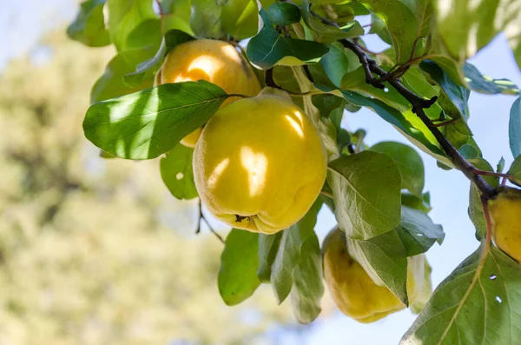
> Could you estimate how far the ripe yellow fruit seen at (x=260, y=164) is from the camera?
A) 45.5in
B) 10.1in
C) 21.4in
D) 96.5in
C)
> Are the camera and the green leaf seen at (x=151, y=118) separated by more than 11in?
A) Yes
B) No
A)
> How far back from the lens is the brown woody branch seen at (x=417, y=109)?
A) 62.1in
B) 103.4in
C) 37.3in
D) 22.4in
D)
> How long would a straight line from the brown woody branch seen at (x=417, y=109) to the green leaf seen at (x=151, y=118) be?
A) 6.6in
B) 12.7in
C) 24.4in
A)
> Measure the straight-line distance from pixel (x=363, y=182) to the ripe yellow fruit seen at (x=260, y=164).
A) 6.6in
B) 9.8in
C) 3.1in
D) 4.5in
C)
